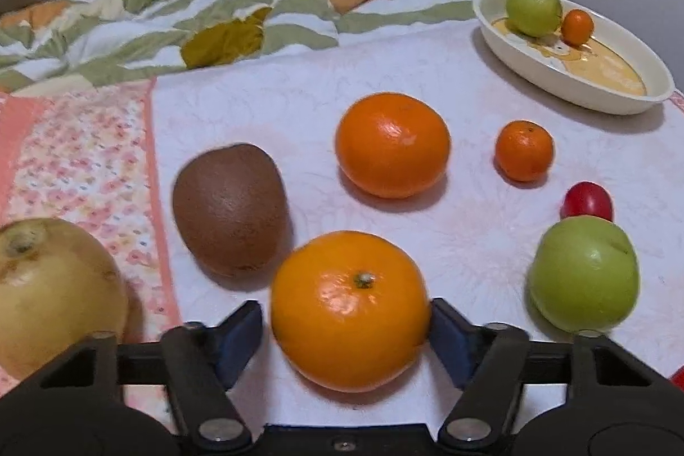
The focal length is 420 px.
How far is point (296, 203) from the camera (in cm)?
21.6
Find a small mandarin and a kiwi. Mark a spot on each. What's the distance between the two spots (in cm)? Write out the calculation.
Small mandarin: pixel (523, 151), depth ≈ 21.6 cm
Kiwi: pixel (230, 210), depth ≈ 16.8 cm
Offset across the image ≈ 14.9 cm
Depth offset = 21.6 - 16.8 = 4.8 cm
Total distance = √(offset across the image² + depth offset²) = √(14.9² + 4.8²) = 15.7 cm
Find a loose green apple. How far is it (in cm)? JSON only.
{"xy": [584, 272], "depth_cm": 14.4}
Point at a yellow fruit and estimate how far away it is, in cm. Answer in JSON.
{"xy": [47, 294], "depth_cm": 11.7}
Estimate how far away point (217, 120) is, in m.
0.258
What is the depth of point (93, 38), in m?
0.667
